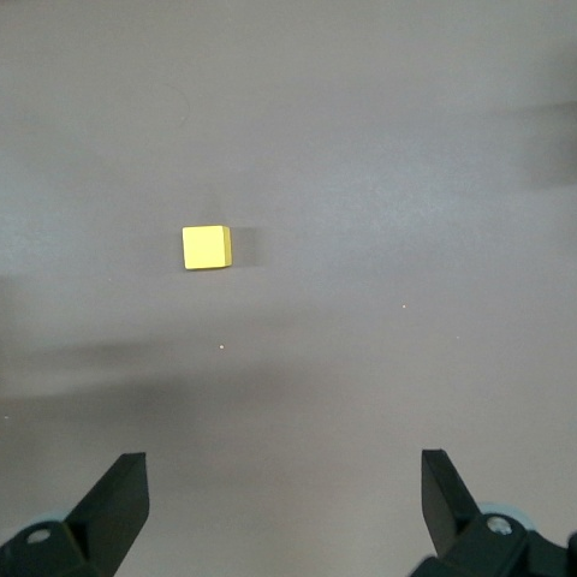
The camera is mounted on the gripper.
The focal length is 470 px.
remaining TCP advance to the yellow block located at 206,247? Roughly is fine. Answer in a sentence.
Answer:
The axial distance from the jaws to the yellow block located at 206,247 is 0.40 meters.
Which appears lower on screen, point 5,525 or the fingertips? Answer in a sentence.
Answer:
Point 5,525 is lower in the photo.
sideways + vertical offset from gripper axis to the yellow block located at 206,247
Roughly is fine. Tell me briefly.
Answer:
It's 0.12 meters to the left and 0.07 meters up.
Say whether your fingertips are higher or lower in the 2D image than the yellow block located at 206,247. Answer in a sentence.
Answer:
In the 2D image, the fingertips appear lower than the yellow block located at 206,247.
